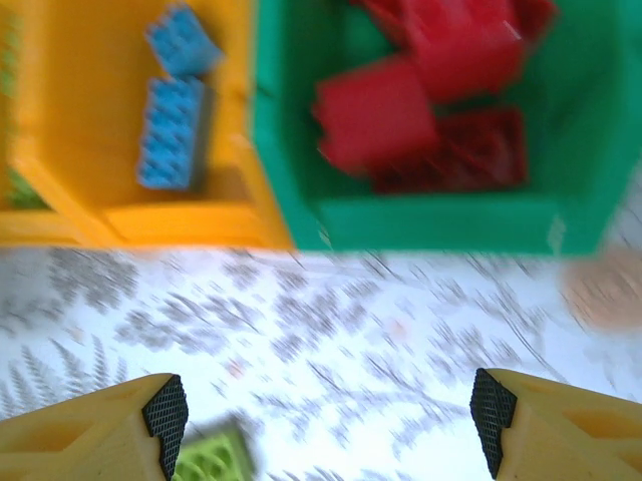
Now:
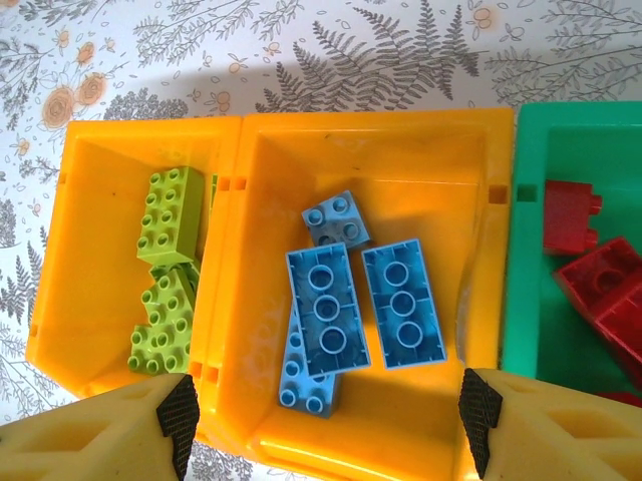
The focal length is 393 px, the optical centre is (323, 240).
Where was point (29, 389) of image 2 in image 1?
out of view
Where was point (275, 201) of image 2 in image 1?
out of view
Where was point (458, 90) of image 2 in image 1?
out of view
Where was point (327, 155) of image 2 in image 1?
out of view
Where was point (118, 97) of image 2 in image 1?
out of view
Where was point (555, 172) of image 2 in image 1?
out of view
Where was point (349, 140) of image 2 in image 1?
out of view
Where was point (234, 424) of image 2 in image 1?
[68, 187]
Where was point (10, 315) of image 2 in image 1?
out of view
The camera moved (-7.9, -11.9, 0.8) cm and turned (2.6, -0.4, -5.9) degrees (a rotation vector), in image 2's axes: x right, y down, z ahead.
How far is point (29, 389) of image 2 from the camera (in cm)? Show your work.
In image 1: out of view, so can't triangulate
Estimated depth ≈ 32.3 cm
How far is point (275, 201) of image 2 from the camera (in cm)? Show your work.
In image 1: out of view, so can't triangulate
Estimated depth ≈ 20.6 cm
